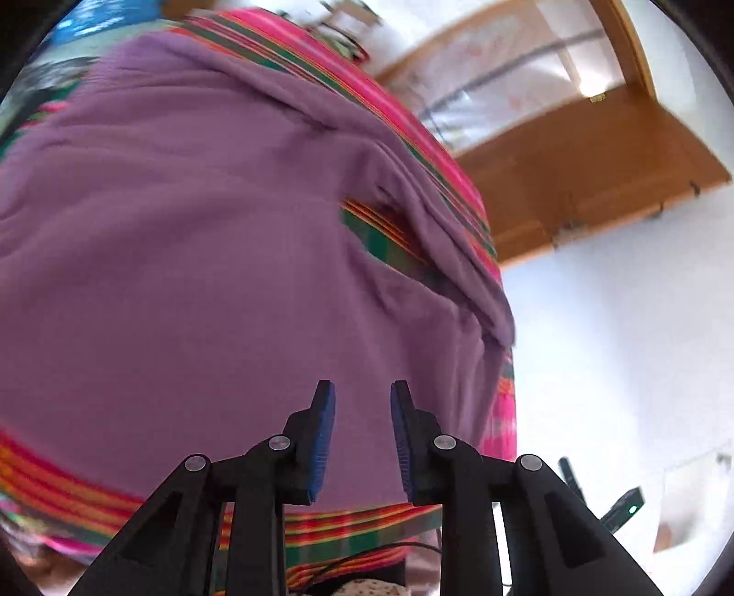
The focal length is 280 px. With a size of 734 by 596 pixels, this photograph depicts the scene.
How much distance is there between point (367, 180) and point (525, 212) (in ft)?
3.943

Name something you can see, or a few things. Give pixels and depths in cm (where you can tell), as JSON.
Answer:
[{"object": "bright plaid blanket", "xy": [60, 491]}, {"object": "purple garment", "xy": [193, 239], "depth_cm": 14.4}]

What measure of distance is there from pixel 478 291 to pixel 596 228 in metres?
0.988

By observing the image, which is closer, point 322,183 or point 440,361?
point 322,183

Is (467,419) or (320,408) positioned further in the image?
(467,419)

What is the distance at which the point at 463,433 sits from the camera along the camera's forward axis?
26.4cm

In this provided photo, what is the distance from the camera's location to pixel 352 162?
9.11 inches

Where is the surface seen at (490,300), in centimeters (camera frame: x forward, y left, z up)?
(31.7, -14.9, 1.7)

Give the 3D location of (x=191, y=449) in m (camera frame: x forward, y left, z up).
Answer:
(0.119, 0.094, -0.072)

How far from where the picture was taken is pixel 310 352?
0.191 m

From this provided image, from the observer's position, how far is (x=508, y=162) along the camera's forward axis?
1305 mm

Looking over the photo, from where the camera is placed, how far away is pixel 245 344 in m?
0.160

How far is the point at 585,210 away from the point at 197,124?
4.301ft

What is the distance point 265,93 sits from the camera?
0.201m

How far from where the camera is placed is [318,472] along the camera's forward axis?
0.250 ft

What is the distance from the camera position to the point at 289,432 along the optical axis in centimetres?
8.9

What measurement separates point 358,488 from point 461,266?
0.249 metres

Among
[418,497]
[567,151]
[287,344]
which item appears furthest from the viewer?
[567,151]
